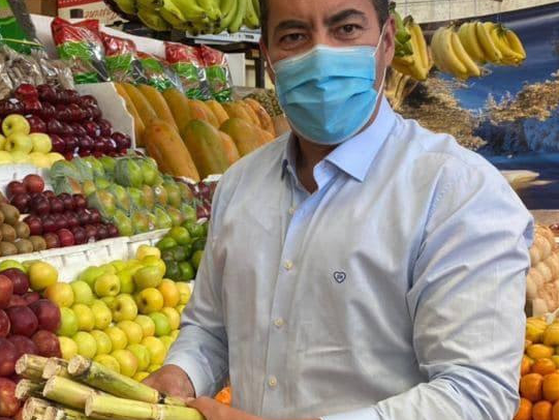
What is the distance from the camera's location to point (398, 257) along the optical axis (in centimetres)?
158

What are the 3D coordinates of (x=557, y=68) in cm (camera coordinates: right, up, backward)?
(288, 147, -995)

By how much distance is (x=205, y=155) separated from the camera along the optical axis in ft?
18.8

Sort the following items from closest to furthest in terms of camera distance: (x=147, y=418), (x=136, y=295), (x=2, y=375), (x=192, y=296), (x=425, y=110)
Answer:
(x=147, y=418) < (x=192, y=296) < (x=2, y=375) < (x=136, y=295) < (x=425, y=110)

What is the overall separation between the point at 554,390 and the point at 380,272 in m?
3.02

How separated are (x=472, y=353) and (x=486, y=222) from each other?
0.72 ft

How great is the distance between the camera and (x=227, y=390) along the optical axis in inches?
135

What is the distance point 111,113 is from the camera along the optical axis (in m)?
5.35

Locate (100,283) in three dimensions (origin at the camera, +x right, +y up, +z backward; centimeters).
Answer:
(-78, -32, -388)

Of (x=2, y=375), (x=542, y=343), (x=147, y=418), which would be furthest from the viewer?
(x=542, y=343)

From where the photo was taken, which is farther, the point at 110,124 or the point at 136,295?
the point at 110,124

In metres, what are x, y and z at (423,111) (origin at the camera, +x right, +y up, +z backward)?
(1.62, 1.12, -10.66)

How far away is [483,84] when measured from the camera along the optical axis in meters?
10.3

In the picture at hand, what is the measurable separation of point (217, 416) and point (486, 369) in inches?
17.0

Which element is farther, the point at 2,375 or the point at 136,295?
the point at 136,295

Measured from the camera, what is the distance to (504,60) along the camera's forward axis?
9.09 metres

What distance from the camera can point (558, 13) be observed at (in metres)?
9.87

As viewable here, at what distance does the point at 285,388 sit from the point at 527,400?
3025 millimetres

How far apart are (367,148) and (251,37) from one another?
6983 mm

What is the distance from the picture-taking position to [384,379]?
161cm

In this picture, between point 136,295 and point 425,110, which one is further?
point 425,110

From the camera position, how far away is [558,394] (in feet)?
14.1

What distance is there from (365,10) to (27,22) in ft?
13.7
